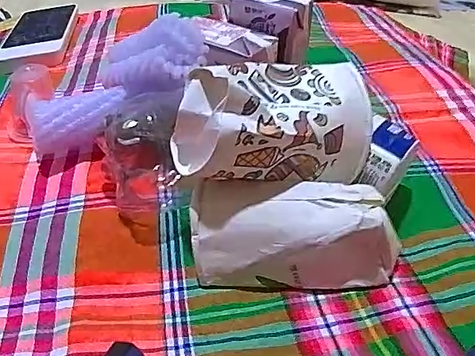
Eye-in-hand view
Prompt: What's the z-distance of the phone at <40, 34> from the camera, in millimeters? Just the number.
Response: 398

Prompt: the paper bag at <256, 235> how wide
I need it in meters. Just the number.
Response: 0.044

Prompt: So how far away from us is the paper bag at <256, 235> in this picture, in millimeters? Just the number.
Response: 203

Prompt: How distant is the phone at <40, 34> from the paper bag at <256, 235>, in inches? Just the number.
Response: 14.1

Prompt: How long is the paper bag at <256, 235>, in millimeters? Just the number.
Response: 88

